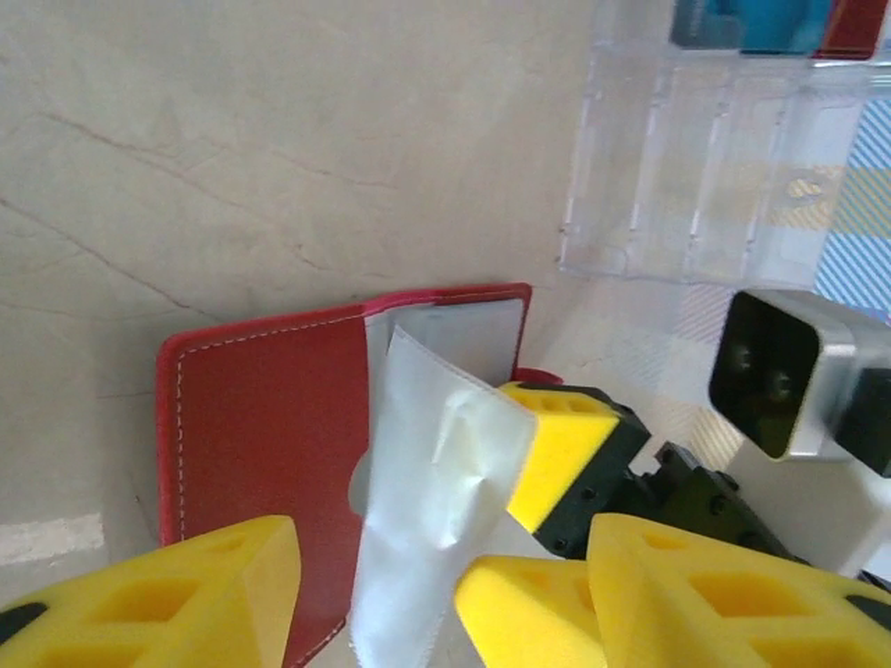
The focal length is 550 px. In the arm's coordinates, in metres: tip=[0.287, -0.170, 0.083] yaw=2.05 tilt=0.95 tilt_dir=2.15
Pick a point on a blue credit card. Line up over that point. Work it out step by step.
Blue credit card: pixel (726, 24)
Spot straight below the gripper: (229, 434)
Error right in the picture: about 0.239 m
Error up in the picture: about 0.106 m
Picture right, in the arm's axes = (cos(yaw), sin(yaw)) = (cos(2.05), sin(2.05)) = (-0.461, 0.887)
Picture up, in the arm's axes = (-sin(yaw), cos(yaw)) = (-0.887, -0.461)
Move = error right * picture right + error up * picture up = 0.239 * (-0.461, 0.887) + 0.106 * (-0.887, -0.461) = (-0.204, 0.163) m
Target = tip + move = (0.287, -0.170) + (-0.204, 0.163) = (0.083, -0.007) m
Length of the move = sqrt((-0.204)^2 + 0.163^2) = 0.261 m
Lined up before the move (within 0.02 m)? 0.261 >= 0.02, so no
